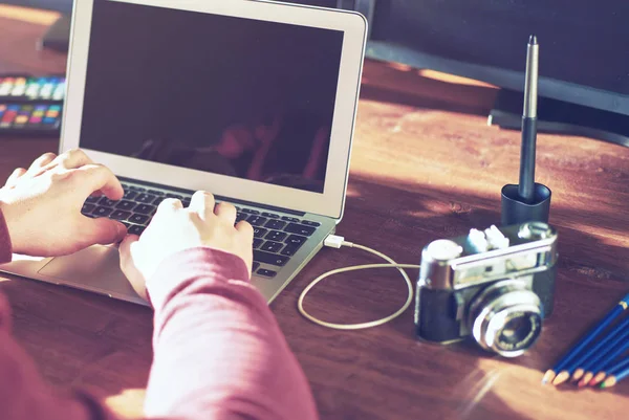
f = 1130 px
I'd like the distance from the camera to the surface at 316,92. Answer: It's roughly 42.9 inches from the lens.
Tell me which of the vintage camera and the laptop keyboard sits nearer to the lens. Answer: the vintage camera
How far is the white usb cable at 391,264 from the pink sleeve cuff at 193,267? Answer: Around 8.6 inches, point to point.
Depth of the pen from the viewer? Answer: I'd say 40.0 inches.
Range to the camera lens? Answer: Maybe 35.4 inches.
